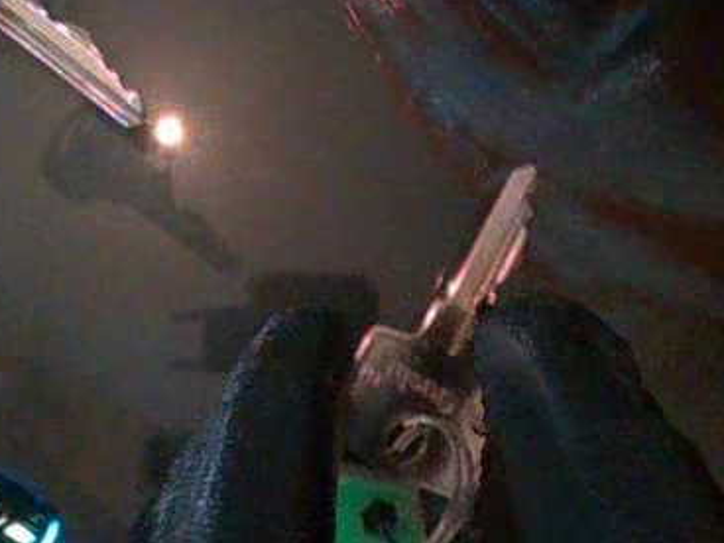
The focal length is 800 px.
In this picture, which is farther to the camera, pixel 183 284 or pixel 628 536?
pixel 183 284

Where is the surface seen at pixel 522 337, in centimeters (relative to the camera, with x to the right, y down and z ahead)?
(1.9, 0.8, 9.3)

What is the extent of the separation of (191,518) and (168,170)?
0.277 feet

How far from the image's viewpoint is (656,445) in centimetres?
7.0

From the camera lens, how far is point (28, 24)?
0.128m

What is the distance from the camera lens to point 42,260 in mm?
137

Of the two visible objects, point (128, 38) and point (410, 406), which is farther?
point (128, 38)

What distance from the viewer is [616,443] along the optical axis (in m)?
0.071

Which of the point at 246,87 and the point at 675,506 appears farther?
the point at 246,87

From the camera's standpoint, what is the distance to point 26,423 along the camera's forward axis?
0.442 feet

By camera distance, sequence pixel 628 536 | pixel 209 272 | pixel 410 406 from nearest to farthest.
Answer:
pixel 628 536
pixel 410 406
pixel 209 272

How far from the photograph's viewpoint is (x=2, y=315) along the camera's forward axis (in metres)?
0.136

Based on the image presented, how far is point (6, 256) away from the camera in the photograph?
0.448 feet

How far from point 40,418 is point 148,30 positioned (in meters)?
0.070

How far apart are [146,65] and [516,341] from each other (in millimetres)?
86

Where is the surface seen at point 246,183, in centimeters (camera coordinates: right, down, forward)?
(-2.0, -1.5, 13.7)

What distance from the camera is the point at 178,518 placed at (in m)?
0.067

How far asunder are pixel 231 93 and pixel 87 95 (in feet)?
0.080

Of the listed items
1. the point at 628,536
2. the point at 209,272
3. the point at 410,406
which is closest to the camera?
the point at 628,536

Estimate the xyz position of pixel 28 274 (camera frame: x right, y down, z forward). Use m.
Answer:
(-0.058, 0.001, 0.137)

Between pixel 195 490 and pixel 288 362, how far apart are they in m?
0.019

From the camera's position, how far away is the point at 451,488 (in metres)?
0.112

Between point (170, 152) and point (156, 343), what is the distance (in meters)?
0.033
